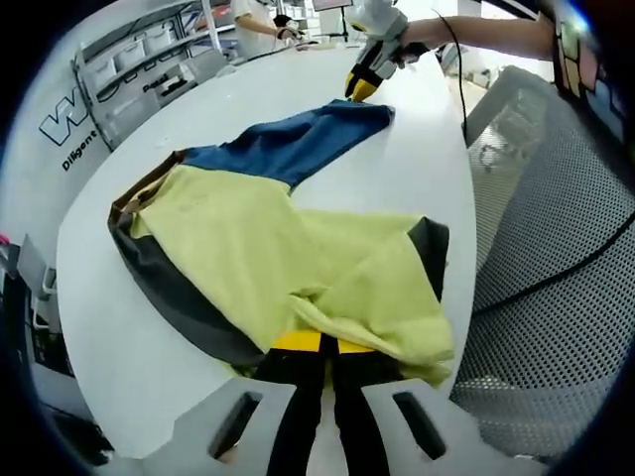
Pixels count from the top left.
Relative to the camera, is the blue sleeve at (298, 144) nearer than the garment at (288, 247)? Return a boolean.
false
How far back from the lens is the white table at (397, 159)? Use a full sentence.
From the viewpoint of this photo, the white table at (397, 159) is 8.4in away.
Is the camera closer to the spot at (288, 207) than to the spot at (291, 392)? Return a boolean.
false
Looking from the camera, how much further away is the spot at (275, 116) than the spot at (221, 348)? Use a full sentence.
Along the optical axis, the spot at (275, 116) is offset behind the spot at (221, 348) by 7.3in.
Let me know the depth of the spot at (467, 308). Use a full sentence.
The distance from the camera to the spot at (467, 308) is 4.9in.
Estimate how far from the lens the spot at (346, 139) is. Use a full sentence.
The range from the camera to the spot at (346, 139) is 9.3in.
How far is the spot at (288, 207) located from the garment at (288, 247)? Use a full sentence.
The actual distance between the spot at (288, 207) and the garment at (288, 247) is close to 1.6in.
